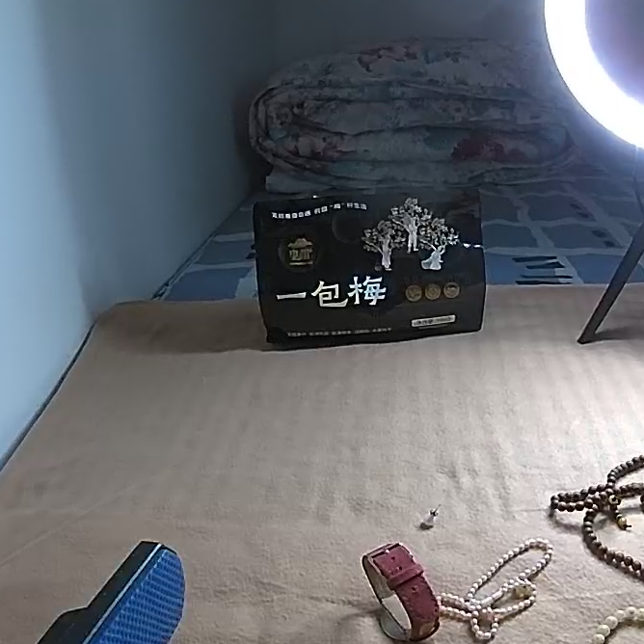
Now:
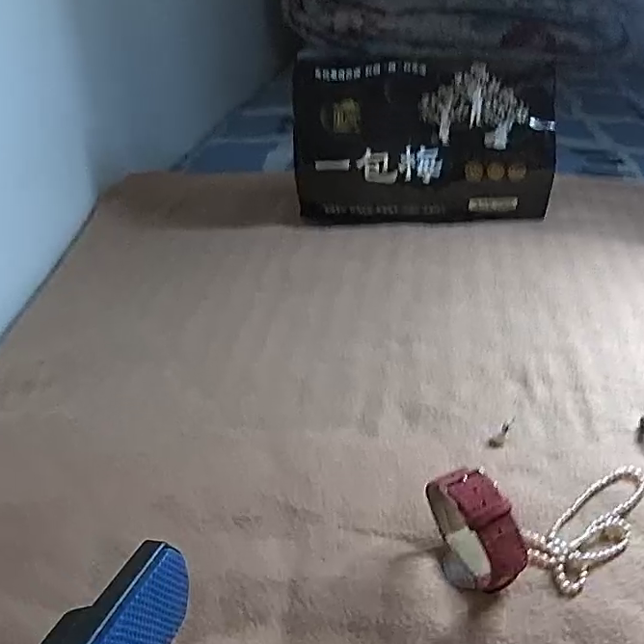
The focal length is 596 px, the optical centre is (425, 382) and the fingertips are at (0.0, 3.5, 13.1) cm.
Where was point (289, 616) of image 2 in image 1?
out of view
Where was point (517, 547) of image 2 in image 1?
[430, 602]
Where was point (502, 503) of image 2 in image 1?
[415, 567]
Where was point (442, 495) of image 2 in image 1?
[370, 564]
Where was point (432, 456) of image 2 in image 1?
[373, 539]
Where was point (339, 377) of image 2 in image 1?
[300, 478]
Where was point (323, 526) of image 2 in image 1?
[285, 596]
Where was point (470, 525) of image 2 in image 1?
[391, 586]
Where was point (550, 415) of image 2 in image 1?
[474, 501]
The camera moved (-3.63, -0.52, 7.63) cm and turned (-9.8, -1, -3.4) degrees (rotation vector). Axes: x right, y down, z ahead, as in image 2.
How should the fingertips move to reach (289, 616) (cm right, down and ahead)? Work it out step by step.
Match in image 1: out of view, so can't triangulate
Depth by eye ≈ 25.4 cm
Right of the camera ≈ -6.2 cm
Down from the camera ≈ 10.8 cm
Offset = (right, down, depth) - fingertips = (-6.2, 10.8, 25.4) - (0.0, 3.5, 13.1) = (-6.2, 7.3, 12.3) cm
If I closed now, would that point be between the fingertips? no
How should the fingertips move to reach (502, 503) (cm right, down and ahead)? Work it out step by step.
Match in image 1: (415, 567)
Lens distortion: small
Without the rotation = (415, 567) rotated by (9.8, 1, 3.4) degrees = (418, 459)
Disparity in x = 418 - 502 = -84 px
Pixels from centre = 418 - 425 = -7 px
Depth = (focal length * move right - pixels from centre * move ahead) / disparity = (596 * (-3.63) - (-7) * 7.63) / (-84) = (-2163.48 - (-53.41)) / (-84) = -2110.07 / (-84) = 25.1 cm
Right of the camera = (x - centre x) * depth / focal length = (502 - 425) * 25.1 / 596 = 3.2 cm
Down from the camera = (y - centre y) * depth / focal length = (503 - 382) * 25.1 / 596 = 5.1 cm
Offset = (right, down, depth) - fingertips = (3.2, 5.1, 25.1) - (0.0, 3.5, 13.1) = (3.2, 1.6, 12.0) cm
If I closed now, would that point be between the fingertips? no
